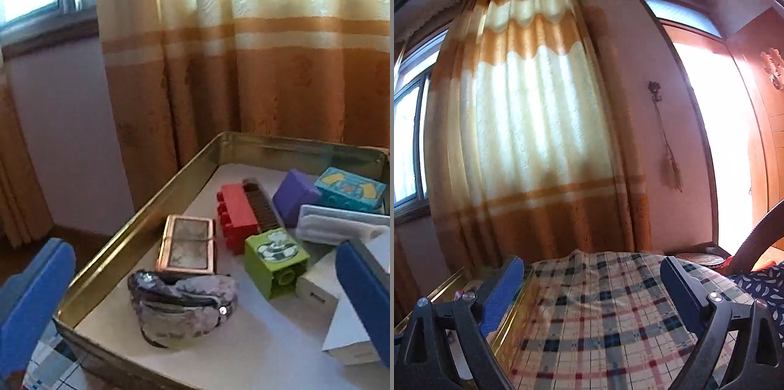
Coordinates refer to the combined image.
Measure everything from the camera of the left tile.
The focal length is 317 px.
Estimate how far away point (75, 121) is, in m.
1.021
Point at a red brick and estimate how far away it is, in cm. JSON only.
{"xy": [237, 219], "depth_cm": 24.4}
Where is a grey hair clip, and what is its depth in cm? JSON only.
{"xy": [182, 307], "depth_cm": 16.7}
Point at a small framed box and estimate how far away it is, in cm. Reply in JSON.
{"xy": [188, 244], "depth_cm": 23.5}
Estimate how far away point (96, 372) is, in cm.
14.4
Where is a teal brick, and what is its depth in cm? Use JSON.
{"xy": [350, 188], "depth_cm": 26.5}
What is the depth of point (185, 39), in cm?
68.7
